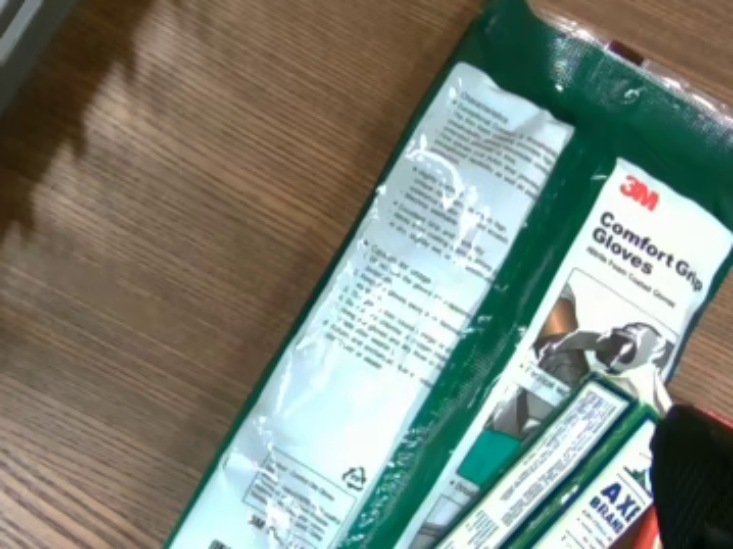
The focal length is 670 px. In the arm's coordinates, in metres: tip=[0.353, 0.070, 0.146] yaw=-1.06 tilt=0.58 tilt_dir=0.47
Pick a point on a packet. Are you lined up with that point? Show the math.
Packet: pixel (360, 425)
Where the gripper would land: (300, 355)
Offset right in the image ≈ 0.021 m
Offset up in the image ≈ -0.023 m
Image right, in the arm's axes = (cos(yaw), sin(yaw)) = (cos(-1.06), sin(-1.06)) = (0.489, -0.872)
Image up, in the arm's axes = (-sin(yaw), cos(yaw)) = (0.872, 0.489)
Move = offset right × image right + offset up × image up = 0.021 × (0.489, -0.872) + (-0.023) × (0.872, 0.489) = (-0.010, -0.030) m
Goal = tip + move = (0.353, 0.070) + (-0.010, -0.030) = (0.343, 0.040) m
Length of the move = √((-0.010)² + (-0.030)²) = 0.032 m
Lined up (within 0.02 m)? 0.032 ≥ 0.02, so no
